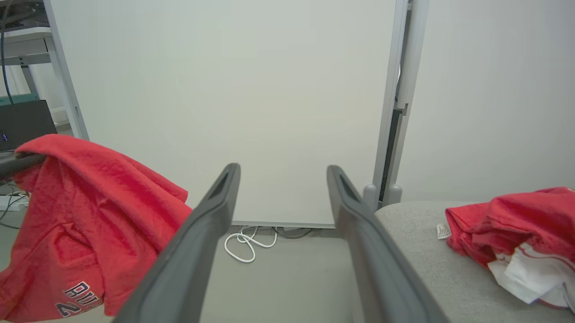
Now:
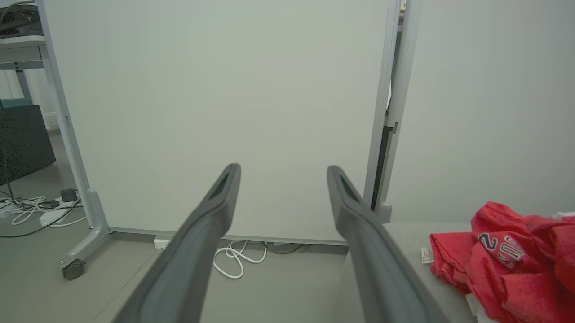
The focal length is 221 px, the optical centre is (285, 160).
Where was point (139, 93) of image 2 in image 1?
[146, 81]
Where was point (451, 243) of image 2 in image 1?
[469, 214]
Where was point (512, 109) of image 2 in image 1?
[525, 87]
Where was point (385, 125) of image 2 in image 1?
[395, 109]
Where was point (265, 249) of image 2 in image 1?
[275, 234]
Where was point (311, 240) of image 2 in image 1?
[321, 224]
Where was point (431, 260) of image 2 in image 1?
[447, 235]
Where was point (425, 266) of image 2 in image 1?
[440, 241]
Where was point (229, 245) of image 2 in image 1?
[240, 230]
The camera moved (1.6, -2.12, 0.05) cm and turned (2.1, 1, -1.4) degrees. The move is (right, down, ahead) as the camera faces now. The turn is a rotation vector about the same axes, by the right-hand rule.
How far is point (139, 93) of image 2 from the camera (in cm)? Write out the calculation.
In image 1: (146, 81)
Lens distortion: small
Corrected for the turn = (146, 81) rotated by (-2.1, -1, 1.4) degrees = (144, 86)
Shift in y = 86 - 93 = -7 px, too small to triangulate
Depth ≈ 64.7 cm
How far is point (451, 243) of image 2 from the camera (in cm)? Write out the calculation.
In image 1: (469, 214)
Lens distortion: too large to triangulate
Depth ≈ 29.2 cm
